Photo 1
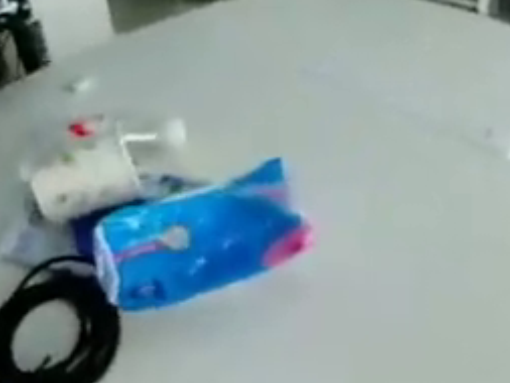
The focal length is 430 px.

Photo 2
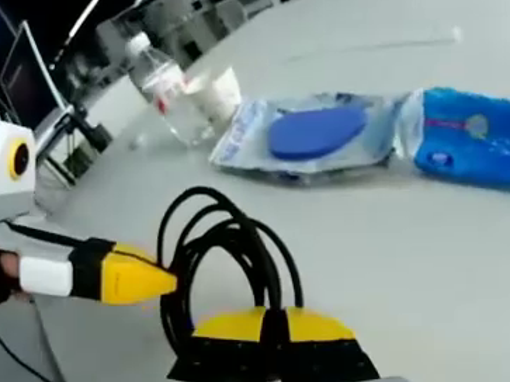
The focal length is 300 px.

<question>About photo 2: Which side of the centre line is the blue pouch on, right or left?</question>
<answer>right</answer>
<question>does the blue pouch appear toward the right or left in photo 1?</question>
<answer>left</answer>
